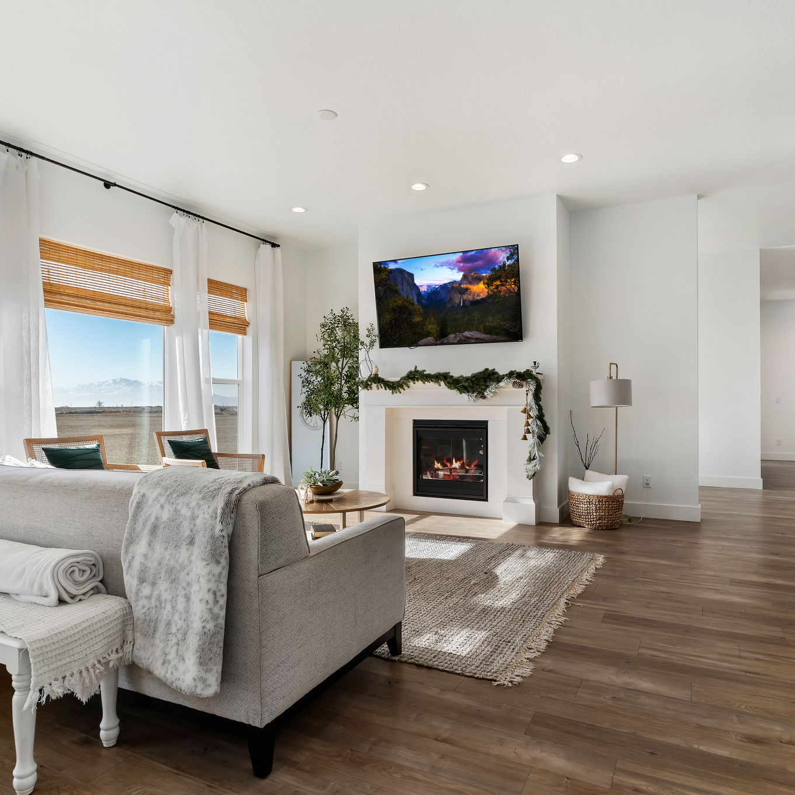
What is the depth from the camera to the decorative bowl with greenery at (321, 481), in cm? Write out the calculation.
Edge pixels: (300, 481), (343, 482)
True span across the line of sight ≈ 27.8 cm
Span in pixels = √((343 - 300)² + (482 - 481)²) = 43 px
Focal length ≈ 580 px
Depth = focal length × true span / span in pixels = 580 × 27.8 / 43 = 375.0 cm
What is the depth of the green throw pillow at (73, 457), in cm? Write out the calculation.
Edge pixels: (46, 458), (101, 457)
True span across the line of sight ≈ 33.7 cm
Span in pixels = √((101 - 46)² + (458 - 457)²) = 55 px
Depth = focal length × true span / span in pixels = 580 × 33.7 / 55 = 355.4 cm
